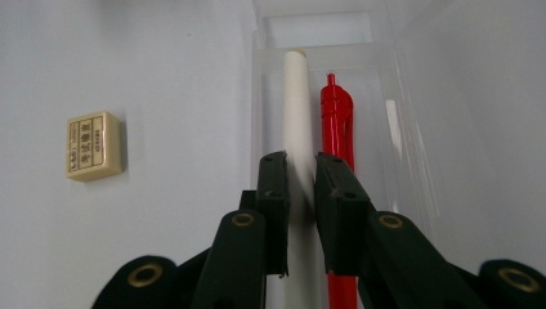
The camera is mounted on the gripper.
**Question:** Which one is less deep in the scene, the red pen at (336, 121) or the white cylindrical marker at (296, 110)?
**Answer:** the white cylindrical marker

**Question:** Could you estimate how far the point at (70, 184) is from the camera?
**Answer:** approximately 149 millimeters

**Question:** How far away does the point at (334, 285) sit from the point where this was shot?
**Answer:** approximately 94 millimeters

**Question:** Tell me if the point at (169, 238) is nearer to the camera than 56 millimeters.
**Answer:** no

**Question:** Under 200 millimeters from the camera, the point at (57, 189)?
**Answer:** yes

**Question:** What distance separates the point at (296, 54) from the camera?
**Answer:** approximately 120 millimeters

